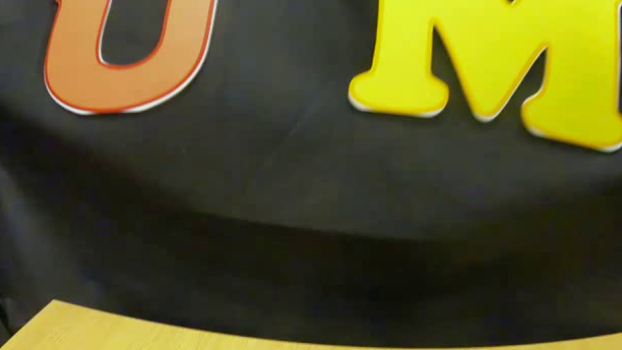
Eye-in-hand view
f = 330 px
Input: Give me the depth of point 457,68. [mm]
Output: 269
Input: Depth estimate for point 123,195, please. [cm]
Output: 30.8
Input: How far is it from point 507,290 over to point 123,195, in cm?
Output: 44.4
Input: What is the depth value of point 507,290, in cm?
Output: 30.1
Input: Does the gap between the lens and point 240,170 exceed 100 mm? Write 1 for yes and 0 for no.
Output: 1
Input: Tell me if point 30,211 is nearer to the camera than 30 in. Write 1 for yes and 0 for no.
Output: 1
